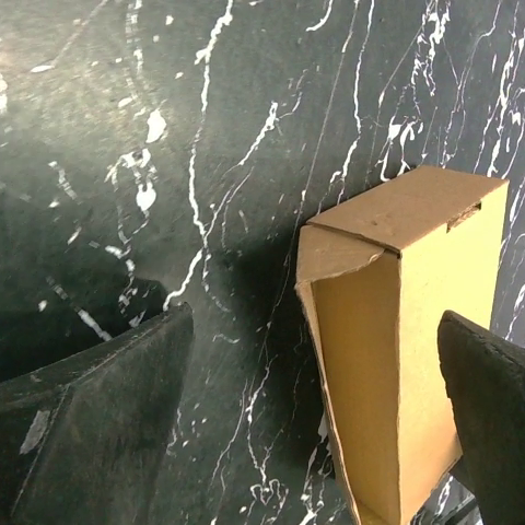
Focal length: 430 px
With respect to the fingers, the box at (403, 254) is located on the right.
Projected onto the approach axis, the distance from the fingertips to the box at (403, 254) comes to 0.021 m.
